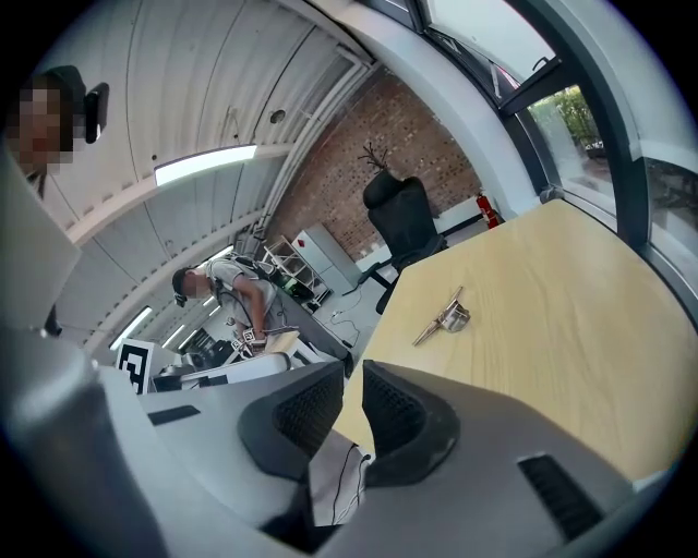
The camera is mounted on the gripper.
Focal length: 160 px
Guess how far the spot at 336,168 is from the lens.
About 249.2 cm.

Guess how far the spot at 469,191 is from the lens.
About 184.5 cm.

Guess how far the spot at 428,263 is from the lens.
About 57.6 cm.

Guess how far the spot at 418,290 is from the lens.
About 48.7 cm.

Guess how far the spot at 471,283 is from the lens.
About 34.0 cm.

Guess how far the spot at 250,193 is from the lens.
About 284.3 cm.

